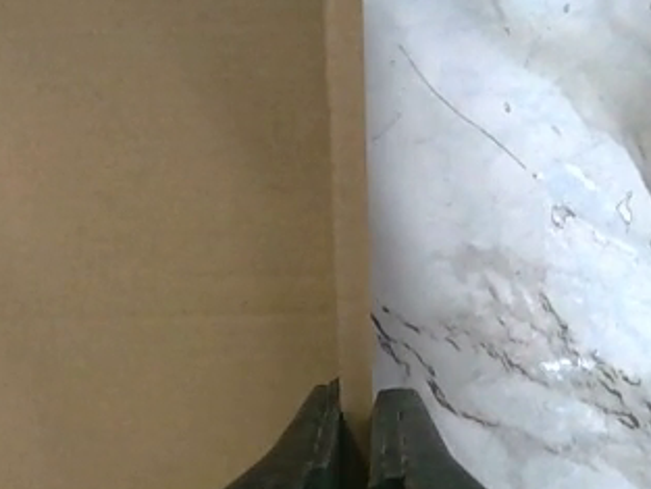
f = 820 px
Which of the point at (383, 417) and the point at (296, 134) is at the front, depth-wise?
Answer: the point at (383, 417)
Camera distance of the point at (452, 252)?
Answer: 16.9 cm
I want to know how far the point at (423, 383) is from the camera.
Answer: 17.1 cm
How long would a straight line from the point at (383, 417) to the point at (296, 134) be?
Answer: 6.2 cm
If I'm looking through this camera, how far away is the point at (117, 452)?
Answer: 16.9 cm
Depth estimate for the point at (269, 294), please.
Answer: 16.4 cm
